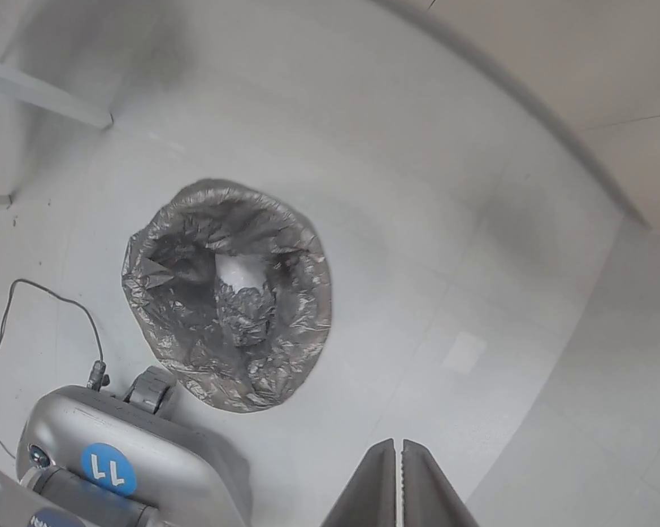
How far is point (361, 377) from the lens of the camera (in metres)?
0.628

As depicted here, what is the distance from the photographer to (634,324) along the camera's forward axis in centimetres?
47.8

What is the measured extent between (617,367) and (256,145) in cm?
97.3

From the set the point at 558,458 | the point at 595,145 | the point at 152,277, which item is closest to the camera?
the point at 152,277

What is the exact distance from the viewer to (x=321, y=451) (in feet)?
2.139

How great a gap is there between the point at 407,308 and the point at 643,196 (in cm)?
63.6

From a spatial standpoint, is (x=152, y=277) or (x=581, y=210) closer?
(x=152, y=277)

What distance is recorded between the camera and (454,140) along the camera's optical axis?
554 mm

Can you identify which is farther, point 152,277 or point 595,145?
point 595,145

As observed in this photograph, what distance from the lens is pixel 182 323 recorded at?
1.104ft

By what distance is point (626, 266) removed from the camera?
553mm

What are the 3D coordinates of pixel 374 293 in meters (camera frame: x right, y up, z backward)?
(0.092, -0.061, -0.599)

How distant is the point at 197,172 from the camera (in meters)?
0.535

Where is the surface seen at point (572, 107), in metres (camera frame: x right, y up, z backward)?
(0.428, 0.309, -0.394)

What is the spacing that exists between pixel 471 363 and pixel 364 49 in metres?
0.751

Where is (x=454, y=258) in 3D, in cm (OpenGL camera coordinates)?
(26.8, 1.5, -59.9)

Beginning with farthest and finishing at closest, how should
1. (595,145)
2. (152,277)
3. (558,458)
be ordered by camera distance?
(558,458) → (595,145) → (152,277)

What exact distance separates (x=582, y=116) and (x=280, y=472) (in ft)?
3.457

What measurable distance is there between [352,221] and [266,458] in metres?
0.601

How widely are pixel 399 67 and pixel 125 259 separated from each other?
0.568 m

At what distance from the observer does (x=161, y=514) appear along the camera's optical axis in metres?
0.362

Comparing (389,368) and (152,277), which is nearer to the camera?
(152,277)

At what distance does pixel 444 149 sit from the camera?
1.827ft
